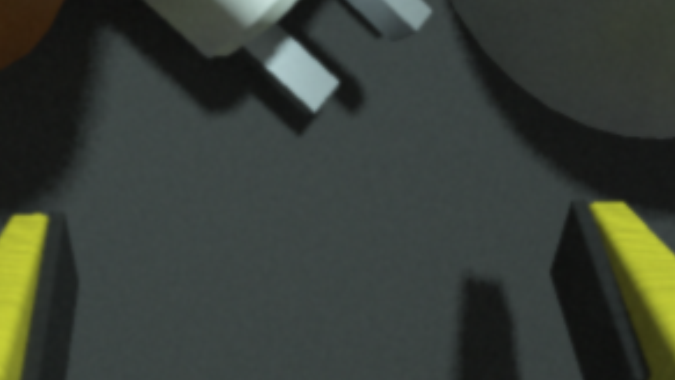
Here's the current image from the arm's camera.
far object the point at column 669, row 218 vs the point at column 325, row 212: The point at column 669, row 218.
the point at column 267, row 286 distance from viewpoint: 15.8 centimeters.
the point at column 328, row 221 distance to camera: 16.3 centimeters.
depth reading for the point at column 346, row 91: 16.5 centimeters.
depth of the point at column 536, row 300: 17.7 centimeters.
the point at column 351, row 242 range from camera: 16.4 centimeters.
